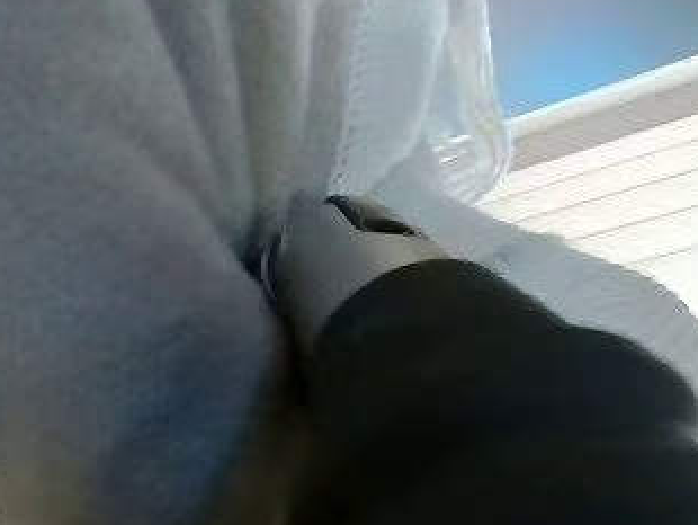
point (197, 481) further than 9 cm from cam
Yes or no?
No.
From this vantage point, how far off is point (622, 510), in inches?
2.0
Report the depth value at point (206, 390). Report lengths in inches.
2.7
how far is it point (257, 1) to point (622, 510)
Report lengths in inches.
2.7
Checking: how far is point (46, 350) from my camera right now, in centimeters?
6.3
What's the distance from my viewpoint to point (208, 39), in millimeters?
84
